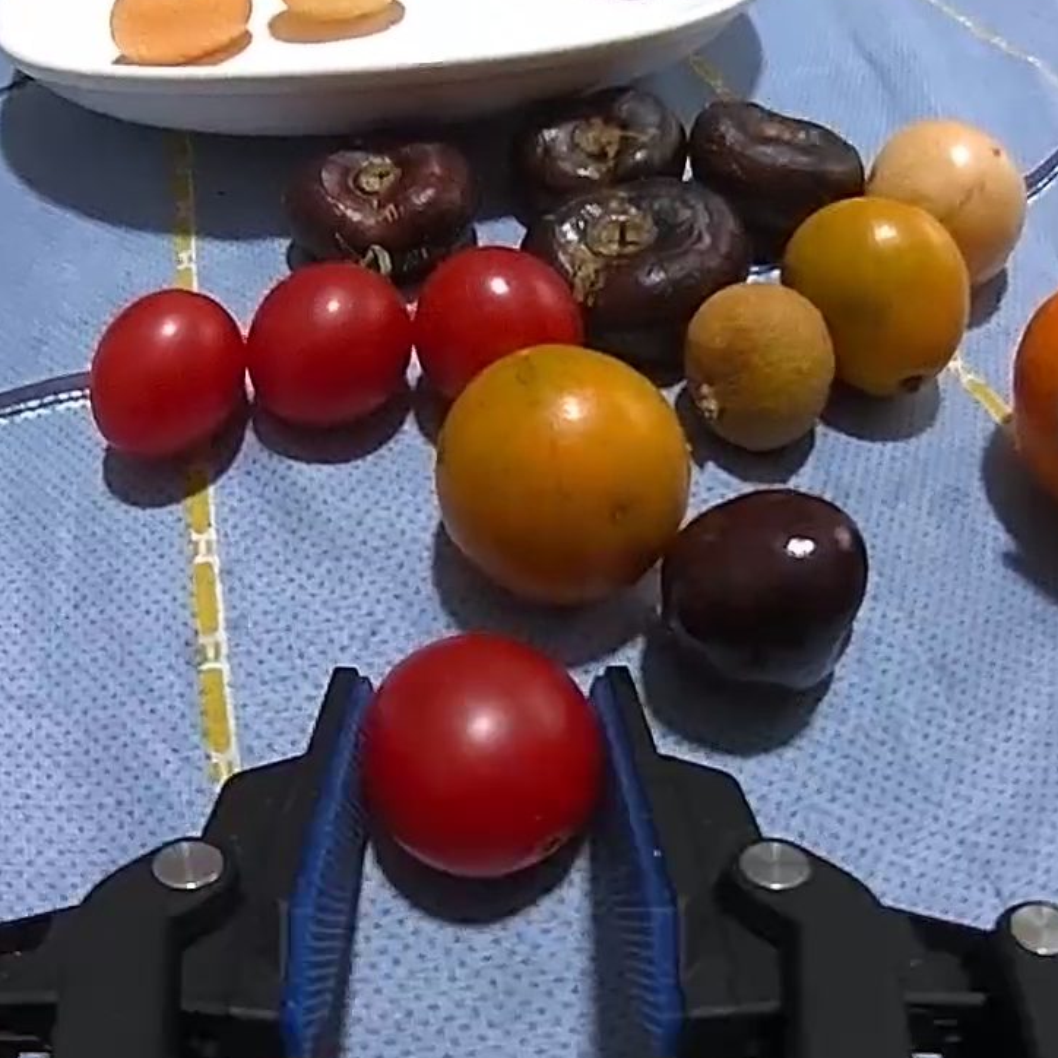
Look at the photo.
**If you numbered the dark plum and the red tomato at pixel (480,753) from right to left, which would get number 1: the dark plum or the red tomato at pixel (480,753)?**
The dark plum

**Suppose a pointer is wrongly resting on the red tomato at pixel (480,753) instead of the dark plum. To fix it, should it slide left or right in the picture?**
Right

